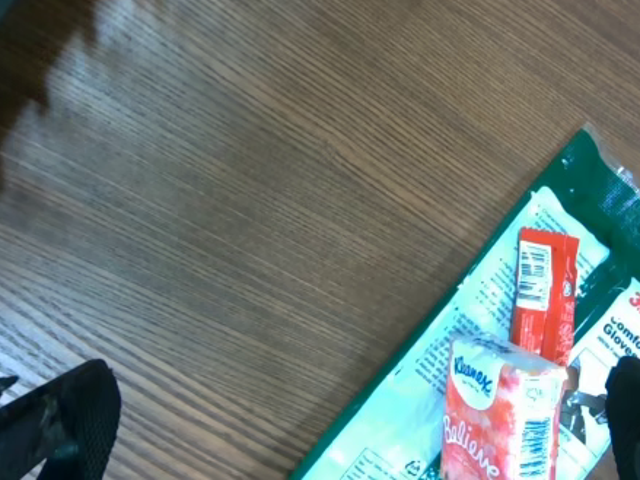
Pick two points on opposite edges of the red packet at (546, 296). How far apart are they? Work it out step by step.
Physical size ~ 2.8 cm
Opposite edges: (517, 294), (574, 299)
Size in pixels = sqrt((574 - 517)**2 + (299 - 294)**2) = 57 px
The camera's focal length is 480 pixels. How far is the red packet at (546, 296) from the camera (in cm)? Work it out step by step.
Depth = focal length * physical size / size in pixels = 480 * 2.8 / 57 = 23.6 cm
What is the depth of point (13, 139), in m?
0.202
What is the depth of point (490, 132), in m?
0.247
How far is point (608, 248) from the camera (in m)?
0.253
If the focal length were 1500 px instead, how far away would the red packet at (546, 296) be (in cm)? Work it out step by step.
Depth = focal length * physical size / size in pixels = 1500 * 2.8 / 57 = 73.7 cm
